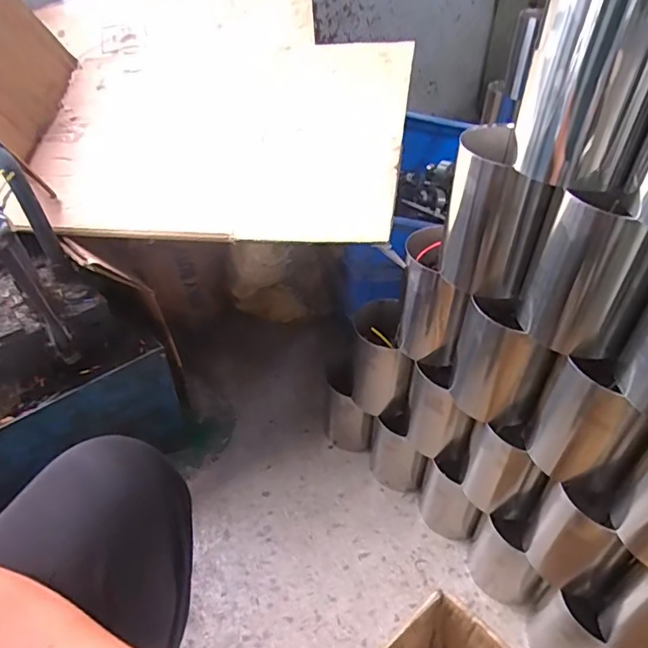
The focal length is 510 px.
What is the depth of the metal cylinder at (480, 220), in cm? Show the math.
Edges: (495, 124), (466, 293)
True size: about 20.3 cm
Size in pixels = sqrt((495 - 466)^2 + (293 - 124)^2) = 171 px
Depth = focal length * true size / size in pixels = 510 * 20.3 / 171 = 60.5 cm
